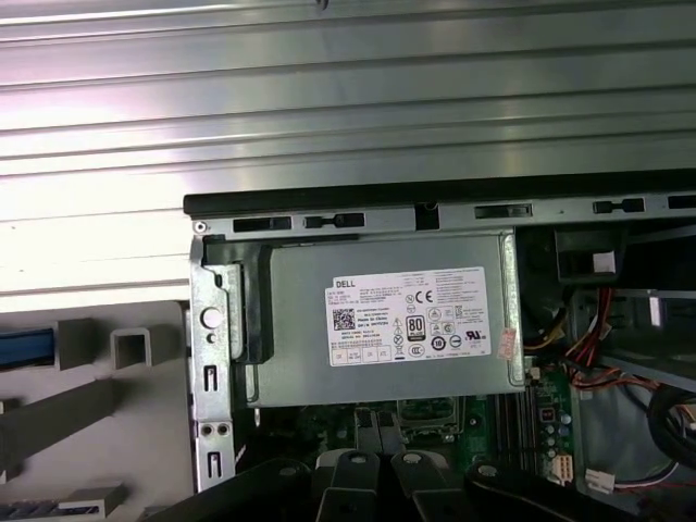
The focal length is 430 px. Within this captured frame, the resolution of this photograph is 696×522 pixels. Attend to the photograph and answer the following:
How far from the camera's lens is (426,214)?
0.199 m

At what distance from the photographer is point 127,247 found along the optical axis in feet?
1.203

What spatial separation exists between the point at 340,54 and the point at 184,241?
0.212 meters

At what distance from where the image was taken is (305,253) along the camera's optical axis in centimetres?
20.6

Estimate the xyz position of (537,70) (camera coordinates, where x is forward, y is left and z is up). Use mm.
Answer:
(374, -166, 172)

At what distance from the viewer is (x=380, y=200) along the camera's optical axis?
0.197 metres

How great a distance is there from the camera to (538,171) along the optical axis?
0.370 metres

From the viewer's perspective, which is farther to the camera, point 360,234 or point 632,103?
point 632,103

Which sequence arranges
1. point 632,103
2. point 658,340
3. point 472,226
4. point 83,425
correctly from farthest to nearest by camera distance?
1. point 632,103
2. point 658,340
3. point 83,425
4. point 472,226

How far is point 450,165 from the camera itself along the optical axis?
37.0 centimetres

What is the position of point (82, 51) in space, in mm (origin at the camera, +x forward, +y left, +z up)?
(375, 234, 189)

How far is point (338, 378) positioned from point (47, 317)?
0.968 ft

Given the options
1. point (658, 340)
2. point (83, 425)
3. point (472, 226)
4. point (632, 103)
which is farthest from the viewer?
point (632, 103)

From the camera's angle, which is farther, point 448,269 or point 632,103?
point 632,103

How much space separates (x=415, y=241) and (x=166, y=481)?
30.1 cm

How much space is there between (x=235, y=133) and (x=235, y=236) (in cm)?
20.6

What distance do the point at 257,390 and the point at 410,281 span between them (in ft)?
0.295

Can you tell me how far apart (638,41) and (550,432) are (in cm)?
34.5

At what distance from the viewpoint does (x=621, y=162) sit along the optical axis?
371 millimetres

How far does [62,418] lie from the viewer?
0.959 feet

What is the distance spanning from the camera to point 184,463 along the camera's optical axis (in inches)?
13.91

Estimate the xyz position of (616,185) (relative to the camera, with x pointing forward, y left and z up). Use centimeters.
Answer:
(19.9, -12.5, 3.8)

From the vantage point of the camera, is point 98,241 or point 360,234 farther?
point 98,241
